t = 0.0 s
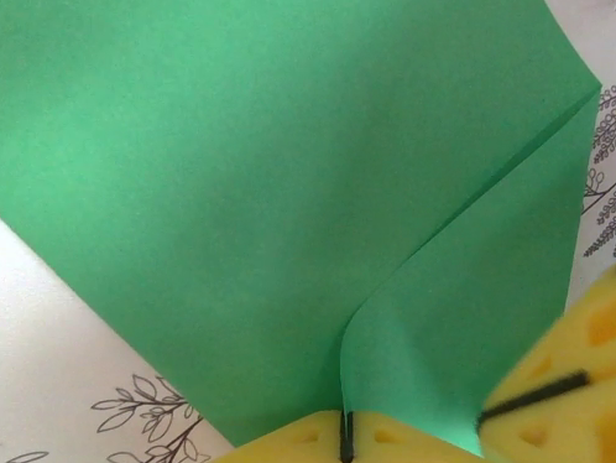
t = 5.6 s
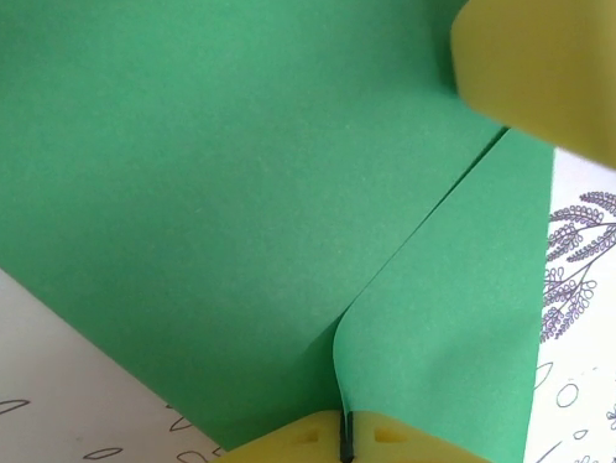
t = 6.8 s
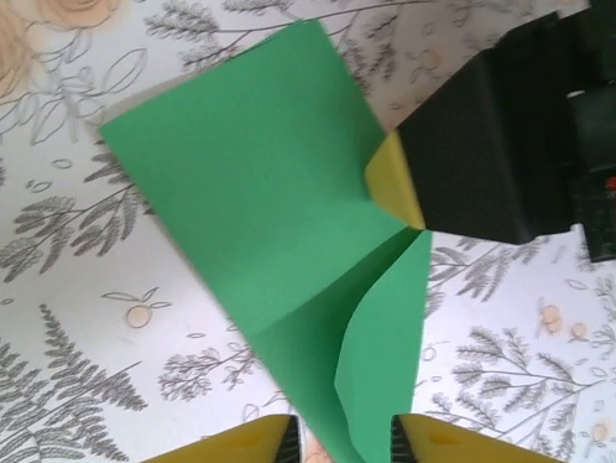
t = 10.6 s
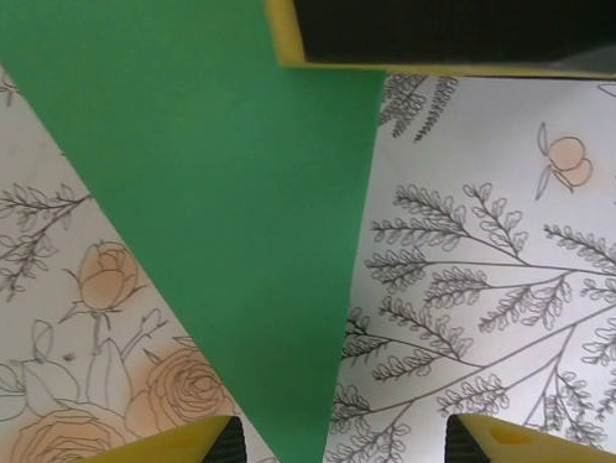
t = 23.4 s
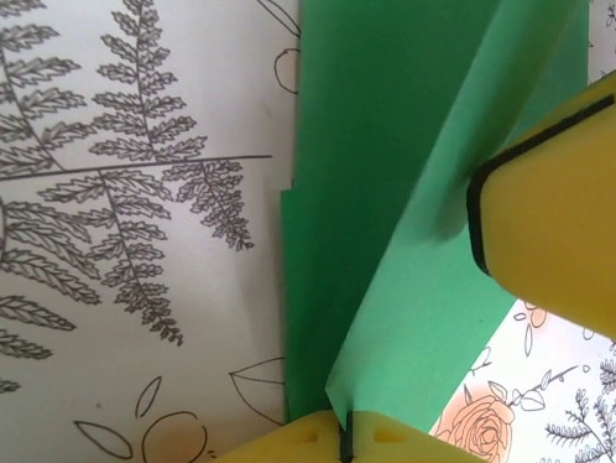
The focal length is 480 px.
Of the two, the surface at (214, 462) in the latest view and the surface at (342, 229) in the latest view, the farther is the surface at (342, 229) in the latest view.
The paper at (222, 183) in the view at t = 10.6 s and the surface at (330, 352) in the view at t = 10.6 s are 5 centimetres apart.
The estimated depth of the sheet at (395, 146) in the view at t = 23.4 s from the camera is 9 centimetres.
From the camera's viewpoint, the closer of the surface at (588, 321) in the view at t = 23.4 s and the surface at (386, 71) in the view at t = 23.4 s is the surface at (588, 321) in the view at t = 23.4 s.
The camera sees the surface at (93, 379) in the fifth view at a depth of 7 centimetres.
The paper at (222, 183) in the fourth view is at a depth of 12 centimetres.
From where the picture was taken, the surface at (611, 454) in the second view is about 11 centimetres away.
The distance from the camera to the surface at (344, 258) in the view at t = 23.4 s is 9 centimetres.
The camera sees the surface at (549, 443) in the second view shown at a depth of 11 centimetres.
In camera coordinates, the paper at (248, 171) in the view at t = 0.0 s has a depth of 8 centimetres.
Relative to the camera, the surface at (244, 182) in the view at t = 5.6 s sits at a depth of 8 centimetres.
